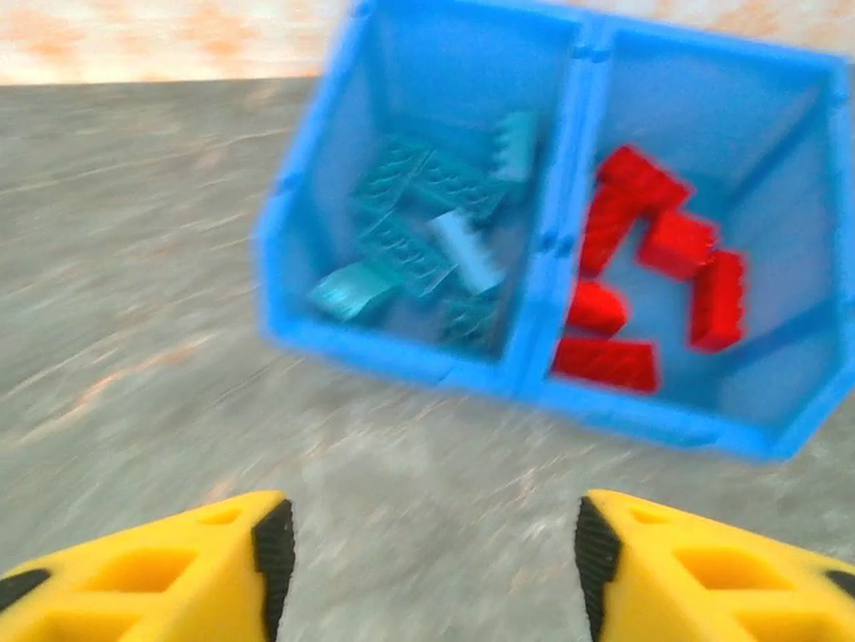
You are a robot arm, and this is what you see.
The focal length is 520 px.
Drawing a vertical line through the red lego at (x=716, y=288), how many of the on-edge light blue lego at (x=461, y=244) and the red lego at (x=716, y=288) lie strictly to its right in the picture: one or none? None
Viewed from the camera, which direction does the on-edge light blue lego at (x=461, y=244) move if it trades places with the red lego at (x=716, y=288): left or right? Right
